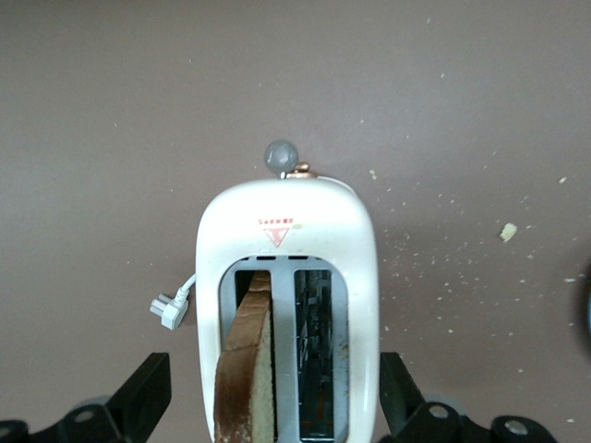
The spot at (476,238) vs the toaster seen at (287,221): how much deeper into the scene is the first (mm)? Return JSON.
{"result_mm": 147}
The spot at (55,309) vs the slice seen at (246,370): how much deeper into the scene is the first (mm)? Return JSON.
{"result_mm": 250}
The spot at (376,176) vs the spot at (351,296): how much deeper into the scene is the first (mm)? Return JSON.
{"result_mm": 147}
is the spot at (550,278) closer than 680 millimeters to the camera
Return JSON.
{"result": true}
